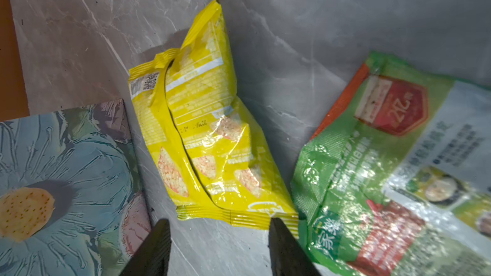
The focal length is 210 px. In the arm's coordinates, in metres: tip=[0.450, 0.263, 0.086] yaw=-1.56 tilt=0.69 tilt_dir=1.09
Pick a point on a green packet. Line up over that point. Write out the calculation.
Green packet: pixel (408, 185)
Where the gripper would land: (262, 189)
Error right in the picture: about 0.067 m
Error up in the picture: about 0.016 m
Picture right, in the arm's axes = (cos(yaw), sin(yaw)) = (cos(-1.56), sin(-1.56)) = (0.011, -1.000)
Picture up, in the arm's axes = (-sin(yaw), cos(yaw)) = (1.000, 0.011)
Move = error right * picture right + error up * picture up = 0.067 * (0.011, -1.000) + 0.016 * (1.000, 0.011) = (0.017, -0.067) m
New position = tip + move = (0.450, 0.263) + (0.017, -0.067) = (0.467, 0.196) m
Length of the move = sqrt(0.017^2 + (-0.067)^2) = 0.069 m
Already lined up (within 0.02 m)? 0.069 >= 0.02, so no
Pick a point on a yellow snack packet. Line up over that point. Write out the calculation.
Yellow snack packet: pixel (204, 137)
Where the gripper would land: (262, 189)
Error right in the picture: about -0.037 m
Error up in the picture: about 0.027 m
Picture right, in the arm's axes = (cos(yaw), sin(yaw)) = (cos(-1.56), sin(-1.56)) = (0.011, -1.000)
Picture up, in the arm's axes = (-sin(yaw), cos(yaw)) = (1.000, 0.011)
Move = error right * picture right + error up * picture up = -0.037 * (0.011, -1.000) + 0.027 * (1.000, 0.011) = (0.027, 0.037) m
New position = tip + move = (0.450, 0.263) + (0.027, 0.037) = (0.477, 0.300) m
Length of the move = sqrt(0.027^2 + 0.037^2) = 0.046 m
Already lined up (within 0.02 m)? 0.046 >= 0.02, so no
